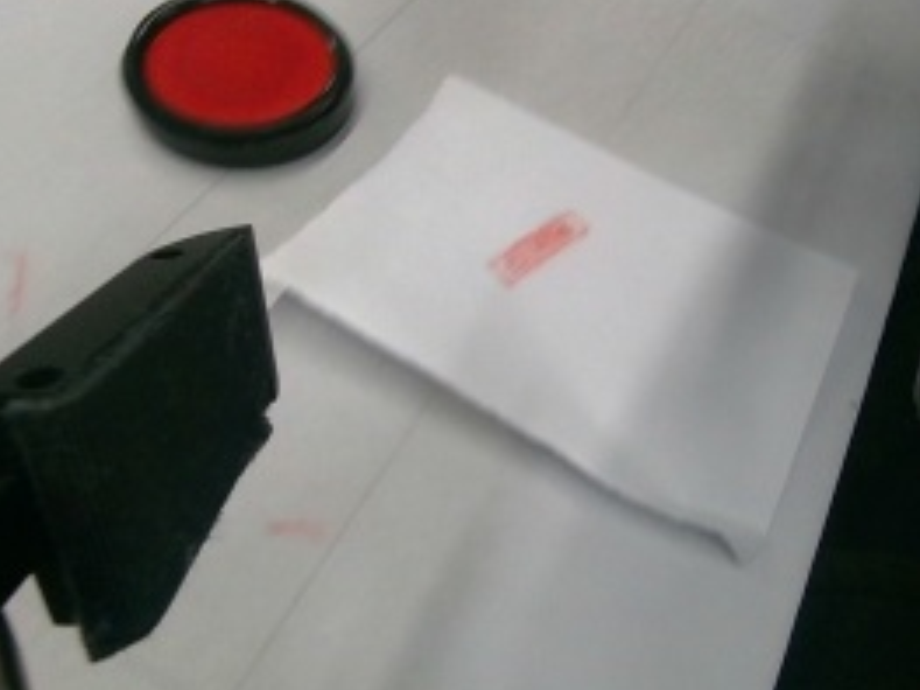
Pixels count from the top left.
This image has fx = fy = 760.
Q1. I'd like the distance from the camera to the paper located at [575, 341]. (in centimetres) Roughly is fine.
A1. The paper located at [575, 341] lies at roughly 22 centimetres from the camera.

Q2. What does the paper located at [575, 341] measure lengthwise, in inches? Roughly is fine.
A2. The longest side of the paper located at [575, 341] is approximately 6 inches.

